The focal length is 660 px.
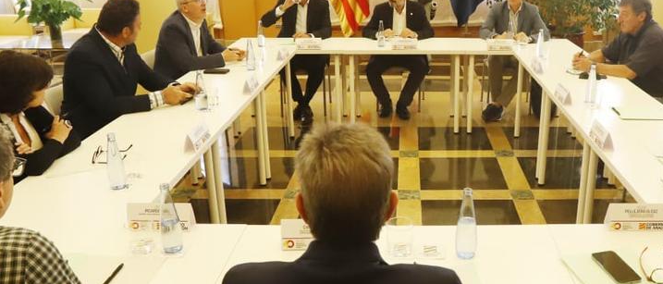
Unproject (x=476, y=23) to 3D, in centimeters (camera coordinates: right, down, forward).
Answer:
(189, -154, 843)

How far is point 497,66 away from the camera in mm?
5802

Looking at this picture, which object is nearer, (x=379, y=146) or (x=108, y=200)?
(x=379, y=146)

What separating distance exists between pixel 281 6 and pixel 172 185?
3.63 metres

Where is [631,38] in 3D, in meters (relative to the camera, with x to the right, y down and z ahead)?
(2.03, -0.70, 4.30)

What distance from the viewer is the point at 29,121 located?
278 centimetres

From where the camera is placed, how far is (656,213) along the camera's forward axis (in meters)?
2.03

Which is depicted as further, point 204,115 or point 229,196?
point 229,196

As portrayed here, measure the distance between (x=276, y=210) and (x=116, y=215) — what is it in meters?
1.86

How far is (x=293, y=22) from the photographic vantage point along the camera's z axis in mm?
6054

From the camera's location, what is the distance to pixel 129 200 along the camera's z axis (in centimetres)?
241

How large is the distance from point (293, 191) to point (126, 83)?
129 centimetres

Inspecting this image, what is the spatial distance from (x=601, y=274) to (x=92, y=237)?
5.06ft

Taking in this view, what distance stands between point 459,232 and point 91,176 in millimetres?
1501

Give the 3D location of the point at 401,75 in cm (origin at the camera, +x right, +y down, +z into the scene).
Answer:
(82, -77, 761)

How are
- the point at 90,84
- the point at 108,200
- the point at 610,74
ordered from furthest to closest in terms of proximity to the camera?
1. the point at 610,74
2. the point at 90,84
3. the point at 108,200

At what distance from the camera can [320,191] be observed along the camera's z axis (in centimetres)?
118

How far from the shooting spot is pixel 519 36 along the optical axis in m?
5.43

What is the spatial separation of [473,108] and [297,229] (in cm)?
456

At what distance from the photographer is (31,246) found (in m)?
1.34

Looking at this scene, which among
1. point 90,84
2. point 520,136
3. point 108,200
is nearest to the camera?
point 108,200

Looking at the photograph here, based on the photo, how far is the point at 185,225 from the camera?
2175 millimetres
